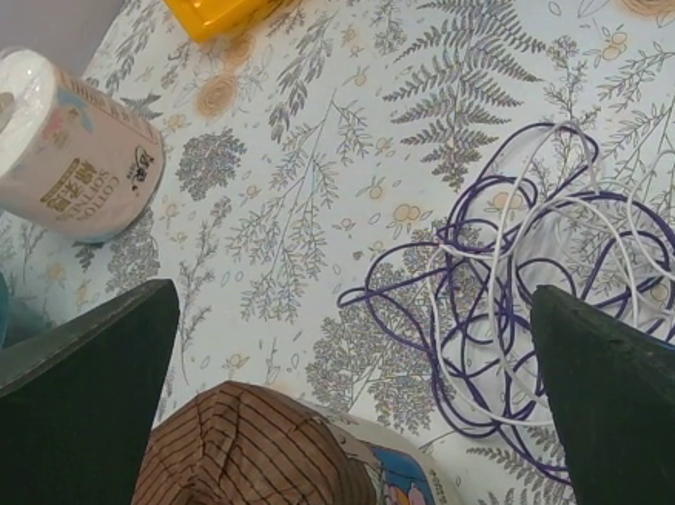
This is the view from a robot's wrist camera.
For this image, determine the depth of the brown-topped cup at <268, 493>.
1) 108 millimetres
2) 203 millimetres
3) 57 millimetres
2)

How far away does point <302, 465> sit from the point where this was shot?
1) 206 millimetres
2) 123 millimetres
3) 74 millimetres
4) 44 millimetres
1)

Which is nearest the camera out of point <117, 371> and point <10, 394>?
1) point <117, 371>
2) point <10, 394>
2)

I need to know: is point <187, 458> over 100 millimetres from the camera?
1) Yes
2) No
1)

